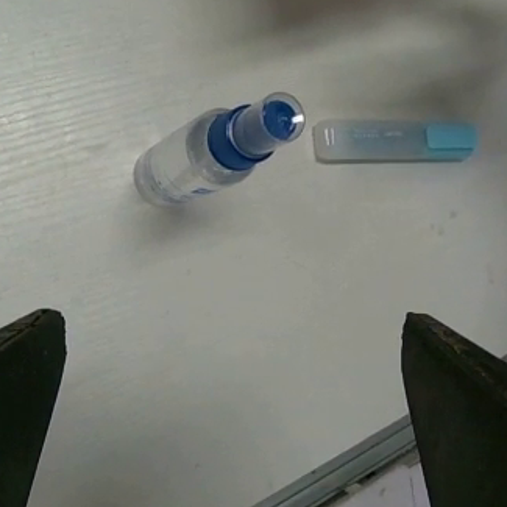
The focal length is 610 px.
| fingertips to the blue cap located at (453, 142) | 290 mm |
